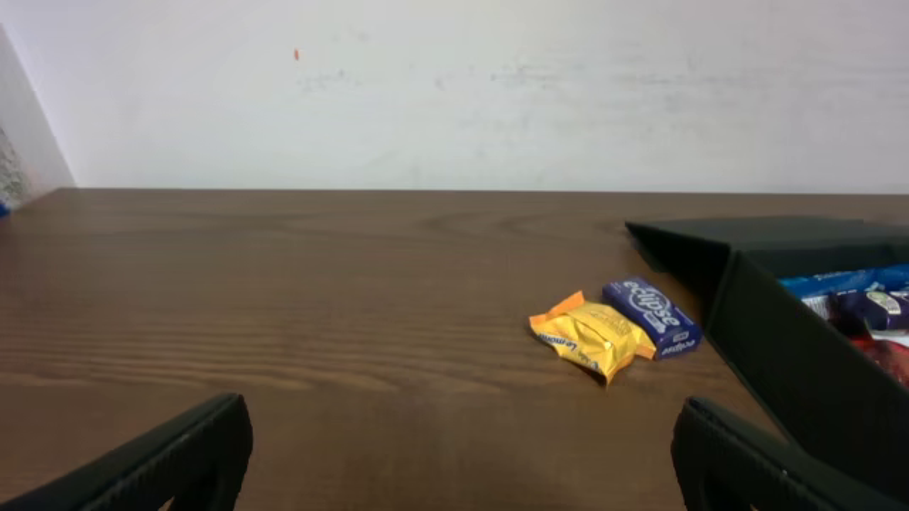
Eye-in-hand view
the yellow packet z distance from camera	0.328 m.
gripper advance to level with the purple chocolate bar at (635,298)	0.246 m.
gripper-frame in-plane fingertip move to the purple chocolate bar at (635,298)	0.142 m right and 0.120 m down.
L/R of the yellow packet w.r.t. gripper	Right.
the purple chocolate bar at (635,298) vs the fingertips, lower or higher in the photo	Higher.
